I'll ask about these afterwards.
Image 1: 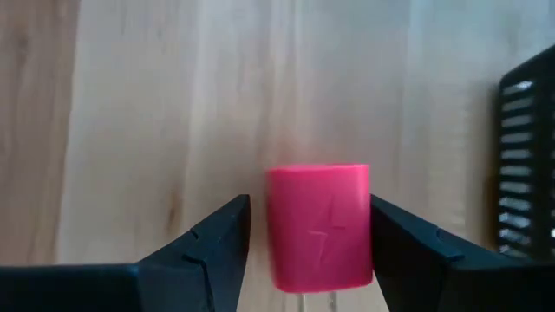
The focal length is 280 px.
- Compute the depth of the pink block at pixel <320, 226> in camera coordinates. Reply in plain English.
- The camera depth at the pink block at pixel <320, 226> is 8.4 centimetres.
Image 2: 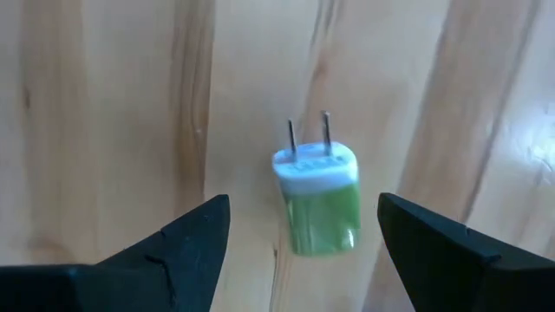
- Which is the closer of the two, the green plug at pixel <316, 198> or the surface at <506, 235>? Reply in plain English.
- Comparing the green plug at pixel <316, 198> with the surface at <506, 235>, the nearer to the camera is the green plug at pixel <316, 198>.
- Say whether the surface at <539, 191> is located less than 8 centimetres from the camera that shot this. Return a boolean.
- False
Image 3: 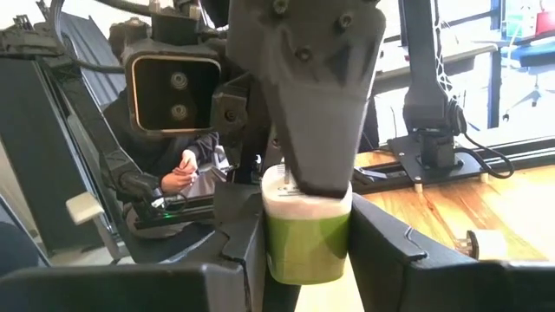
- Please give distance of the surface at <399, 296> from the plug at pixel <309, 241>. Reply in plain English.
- The distance from the surface at <399, 296> to the plug at pixel <309, 241> is 3.2 centimetres.
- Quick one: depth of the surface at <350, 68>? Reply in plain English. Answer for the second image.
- The distance from the camera to the surface at <350, 68> comes out to 11.3 centimetres.
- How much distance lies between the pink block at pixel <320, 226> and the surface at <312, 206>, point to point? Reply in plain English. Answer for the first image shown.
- Taking depth into account, the pink block at pixel <320, 226> and the surface at <312, 206> are 0.6 centimetres apart.
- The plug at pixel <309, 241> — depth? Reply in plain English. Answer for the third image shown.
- The plug at pixel <309, 241> appears at a camera distance of 9.0 centimetres.
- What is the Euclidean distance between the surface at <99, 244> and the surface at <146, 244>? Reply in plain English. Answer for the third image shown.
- The surface at <146, 244> lies at a distance from the surface at <99, 244> of about 146.6 centimetres.
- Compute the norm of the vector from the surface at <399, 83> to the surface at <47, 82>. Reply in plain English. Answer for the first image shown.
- The distance of the surface at <399, 83> from the surface at <47, 82> is about 14.1 centimetres.
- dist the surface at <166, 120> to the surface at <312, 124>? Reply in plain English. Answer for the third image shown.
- The straight-line distance between the surface at <166, 120> and the surface at <312, 124> is 9.1 centimetres.
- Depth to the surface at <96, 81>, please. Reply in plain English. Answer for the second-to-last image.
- In camera coordinates, the surface at <96, 81> has a depth of 10.2 centimetres.
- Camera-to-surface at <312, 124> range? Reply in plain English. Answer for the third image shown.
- The surface at <312, 124> appears at a camera distance of 8.4 centimetres.
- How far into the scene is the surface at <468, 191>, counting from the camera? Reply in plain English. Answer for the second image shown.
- The surface at <468, 191> has a depth from the camera of 14.1 centimetres.
